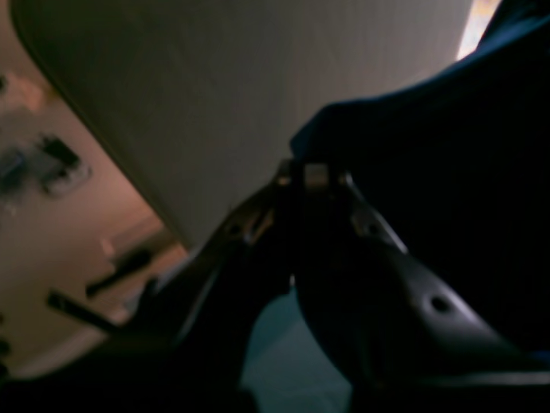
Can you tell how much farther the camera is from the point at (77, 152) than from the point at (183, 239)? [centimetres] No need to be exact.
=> I'd say 35 cm.
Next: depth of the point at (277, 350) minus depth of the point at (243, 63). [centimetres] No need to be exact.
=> Roughly 8 cm.
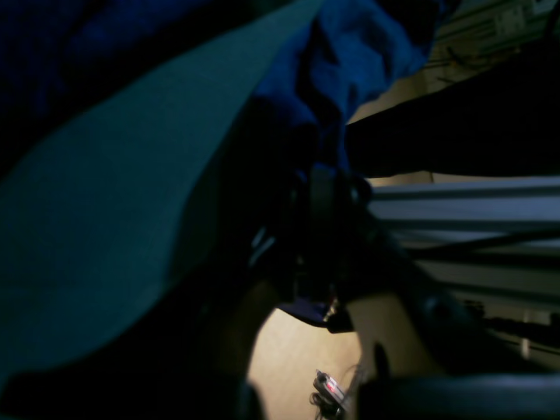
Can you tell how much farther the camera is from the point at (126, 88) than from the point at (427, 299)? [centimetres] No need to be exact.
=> I'd say 4 cm.
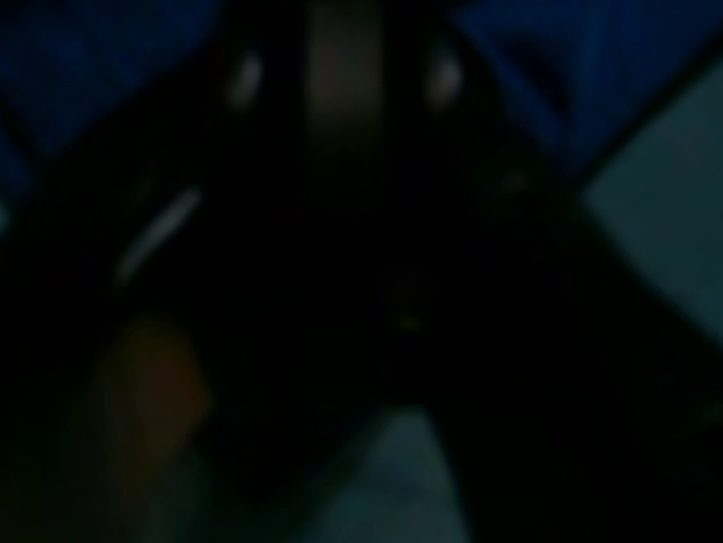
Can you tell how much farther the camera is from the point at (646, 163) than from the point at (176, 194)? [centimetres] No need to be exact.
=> I'd say 9 cm.
